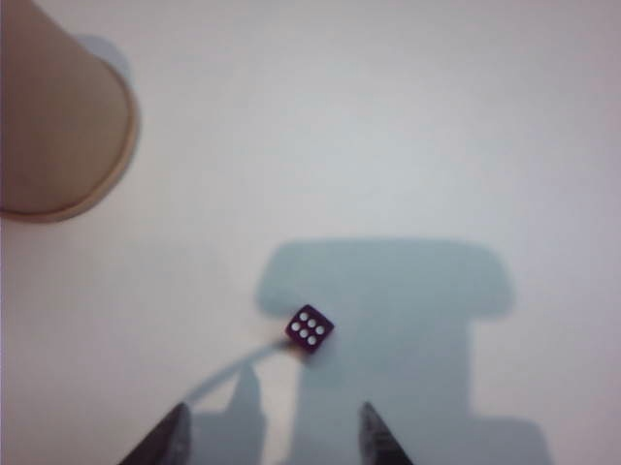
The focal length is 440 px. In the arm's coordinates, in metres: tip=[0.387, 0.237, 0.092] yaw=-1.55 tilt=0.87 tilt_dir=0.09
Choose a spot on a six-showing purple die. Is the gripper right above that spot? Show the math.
Six-showing purple die: at (309, 328)
Spot straight below the gripper: (302, 393)
Gap right in the image ~ 0.002 m
Gap up in the image ~ 0.019 m
Image right, in the arm's axes = (cos(yaw), sin(yaw)) = (cos(-1.55), sin(-1.55)) = (0.021, -1.000)
Image up, in the arm's axes = (-sin(yaw), cos(yaw)) = (1.000, 0.021)
Move = gap right * image right + gap up * image up = 0.002 * (0.021, -1.000) + 0.019 * (1.000, 0.021) = (0.019, -0.002) m
New position = tip + move = (0.387, 0.237) + (0.019, -0.002) = (0.406, 0.235) m
Length of the move = sqrt(0.019**2 + (-0.002)**2) = 0.019 m
Lined up (within 0.02 m)? 0.019 < 0.02, so yes
